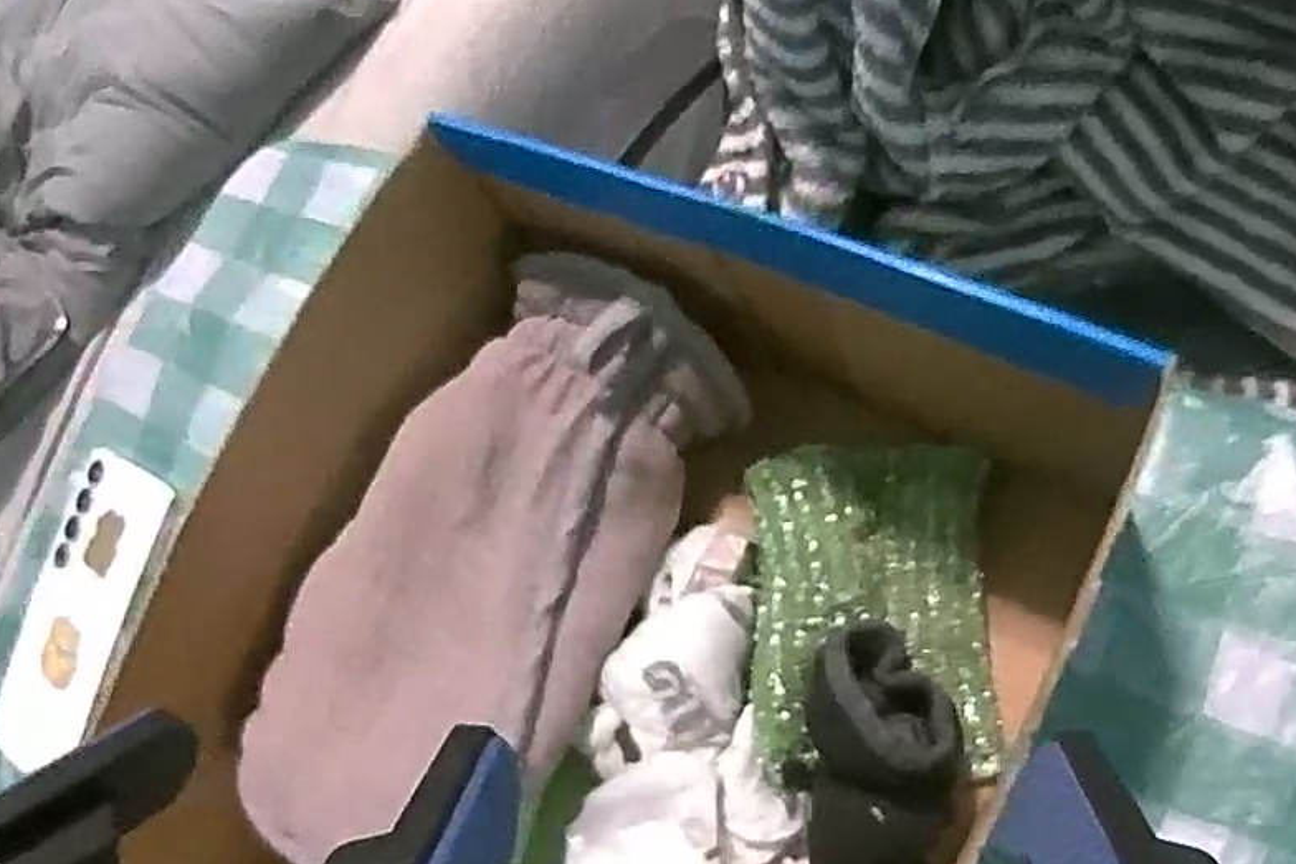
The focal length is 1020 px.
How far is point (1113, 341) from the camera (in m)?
0.211
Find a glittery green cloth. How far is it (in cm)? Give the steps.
Pixel: (862, 532)
Opposite edges: (755, 614), (983, 609)
Apparent size = sqrt((983 - 755)**2 + (614 - 609)**2) = 228 px
Real size ~ 6.9 cm
Depth = focal length * real size / apparent size = 1020 * 6.9 / 228 = 30.9 cm
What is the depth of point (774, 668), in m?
0.290
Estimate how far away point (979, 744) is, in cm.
29.1
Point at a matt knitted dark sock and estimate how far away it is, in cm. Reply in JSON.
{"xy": [890, 755], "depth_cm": 25.1}
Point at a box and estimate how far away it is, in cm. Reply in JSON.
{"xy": [440, 233], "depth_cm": 30.9}
